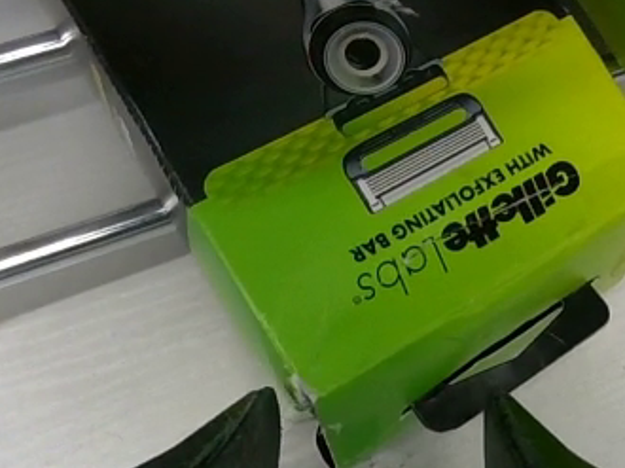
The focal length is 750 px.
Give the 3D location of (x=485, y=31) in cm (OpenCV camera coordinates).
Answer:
(3.8, -4.4, 16.5)

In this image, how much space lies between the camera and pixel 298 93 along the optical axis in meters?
0.157

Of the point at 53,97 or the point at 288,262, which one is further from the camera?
the point at 53,97

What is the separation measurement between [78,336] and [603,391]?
0.155 m

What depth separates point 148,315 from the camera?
22.2 cm

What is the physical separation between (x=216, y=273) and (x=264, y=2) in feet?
0.186

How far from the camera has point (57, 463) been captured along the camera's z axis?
8.14 inches

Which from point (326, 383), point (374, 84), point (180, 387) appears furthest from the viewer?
point (180, 387)

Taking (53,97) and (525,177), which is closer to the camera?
(525,177)

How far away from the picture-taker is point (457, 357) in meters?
0.157

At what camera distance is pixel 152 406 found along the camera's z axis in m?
0.212

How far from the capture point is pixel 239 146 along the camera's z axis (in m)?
0.153

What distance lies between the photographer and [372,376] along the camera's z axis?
0.143 metres

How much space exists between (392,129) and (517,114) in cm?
2.8

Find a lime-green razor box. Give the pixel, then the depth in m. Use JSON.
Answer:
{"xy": [432, 266], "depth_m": 0.149}

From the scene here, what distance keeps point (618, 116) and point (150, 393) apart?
0.471 ft

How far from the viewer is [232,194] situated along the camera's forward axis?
15.0 centimetres

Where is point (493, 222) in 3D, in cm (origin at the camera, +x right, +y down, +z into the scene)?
(3.8, -0.2, 15.3)
